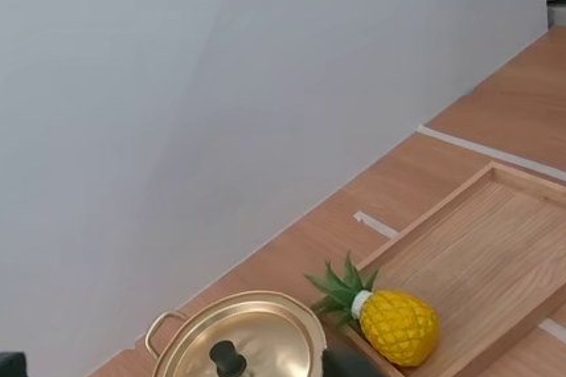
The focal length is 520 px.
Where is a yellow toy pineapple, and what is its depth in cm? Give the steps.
Position in the image: (400, 326)
Edge pixels: (324, 277), (432, 348)
Size in the image = sqrt((432 - 324)**2 + (348 - 277)**2) = 129 px
Physical size ~ 11.4 cm
Distance = focal length * physical size / size in the image = 520 * 11.4 / 129 = 46.0 cm
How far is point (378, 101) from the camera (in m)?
0.66
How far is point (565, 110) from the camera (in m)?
0.61
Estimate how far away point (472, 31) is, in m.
0.68
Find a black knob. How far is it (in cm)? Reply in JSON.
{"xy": [229, 363], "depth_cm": 43.2}
